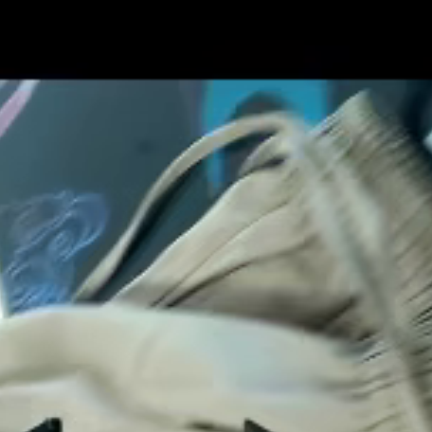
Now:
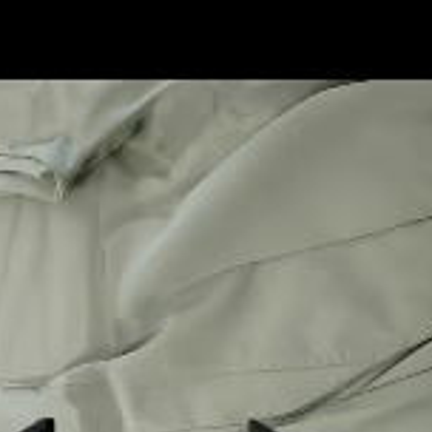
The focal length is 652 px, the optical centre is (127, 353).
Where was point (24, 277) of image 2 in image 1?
out of view
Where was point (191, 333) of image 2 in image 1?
out of view
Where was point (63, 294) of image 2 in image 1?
out of view
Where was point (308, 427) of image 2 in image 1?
out of view
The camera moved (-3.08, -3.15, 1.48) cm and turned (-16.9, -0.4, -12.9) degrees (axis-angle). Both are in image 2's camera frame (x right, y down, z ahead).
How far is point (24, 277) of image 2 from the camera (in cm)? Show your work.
Same point in image 1: out of view, so can't triangulate
Depth by eye: about 51.0 cm
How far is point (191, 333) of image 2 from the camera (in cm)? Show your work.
Same point in image 1: out of view, so can't triangulate
Depth by eye: about 41.3 cm
